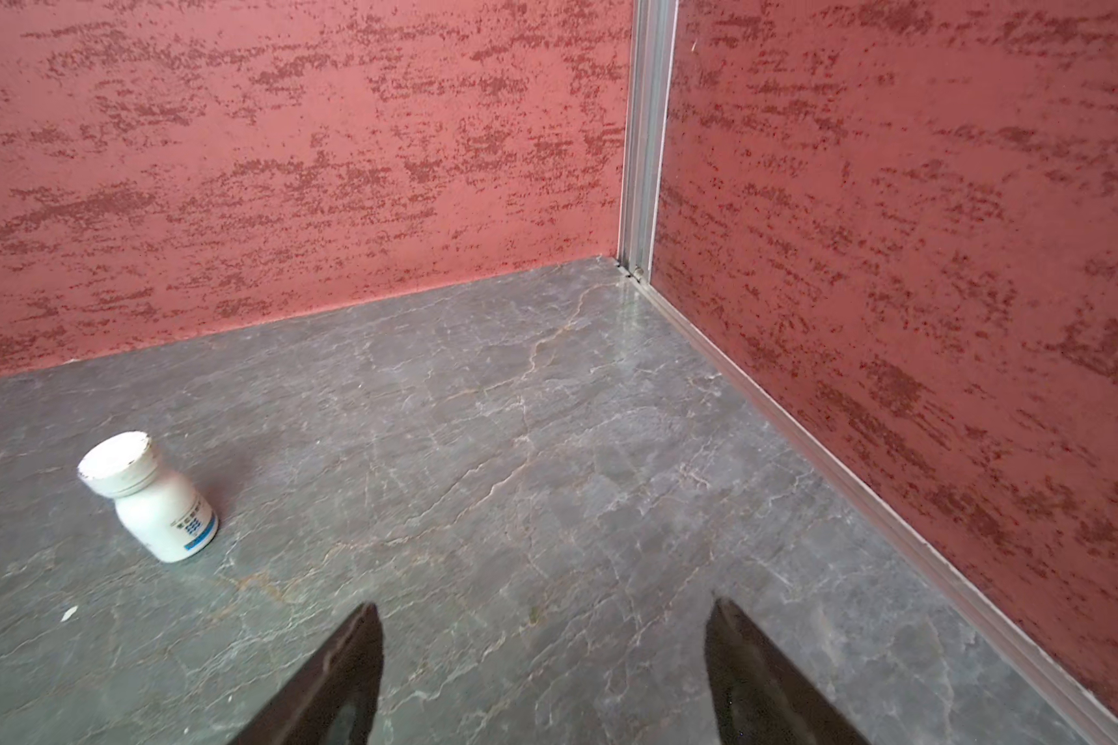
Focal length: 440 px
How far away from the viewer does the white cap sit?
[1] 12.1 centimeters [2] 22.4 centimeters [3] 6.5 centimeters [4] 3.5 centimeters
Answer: [2] 22.4 centimeters
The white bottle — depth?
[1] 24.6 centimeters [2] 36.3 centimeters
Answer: [1] 24.6 centimeters
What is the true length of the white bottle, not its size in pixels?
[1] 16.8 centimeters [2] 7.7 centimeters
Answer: [2] 7.7 centimeters
